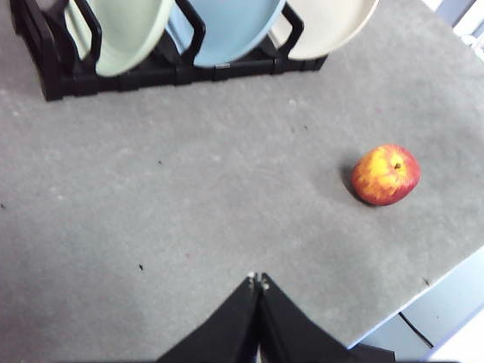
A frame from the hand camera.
how far left or right do the fingers have to go to be in line with the green plate near x=122, y=30
Tell me briefly.

About 0.145 m left.

From the gripper's perspective, how far above or below its aim is the green plate near x=122, y=30? Tell me briefly.

0.102 m up.

What's the range from the camera to the green plate near x=122, y=30? Tell me briefly.

0.421 m or so.

